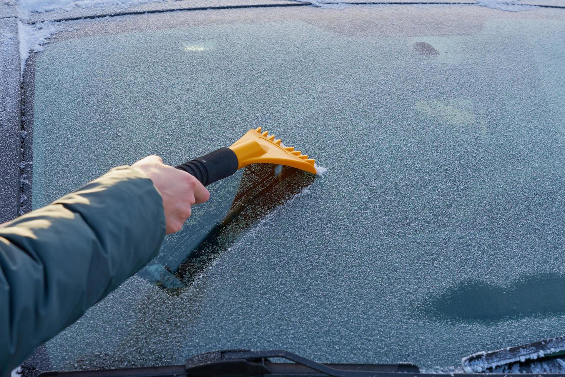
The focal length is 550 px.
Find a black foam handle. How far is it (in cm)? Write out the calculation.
Location: (212, 166)
Edges: (176, 168), (237, 160)
Size in pixels = sqrt((237 - 176)^2 + (168 - 160)^2) = 62 px
Real size ≈ 7.8 cm
Distance = focal length * real size / size in pixels = 550 * 7.8 / 62 = 69.2 cm
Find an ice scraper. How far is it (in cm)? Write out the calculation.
Location: (246, 156)
Edges: (176, 168), (313, 160)
Size in pixels = sqrt((313 - 176)^2 + (168 - 160)^2) = 137 px
Real size ≈ 18.2 cm
Distance = focal length * real size / size in pixels = 550 * 18.2 / 137 = 73.1 cm
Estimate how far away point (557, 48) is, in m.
1.026
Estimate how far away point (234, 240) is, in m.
0.656
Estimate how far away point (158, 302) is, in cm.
58.8
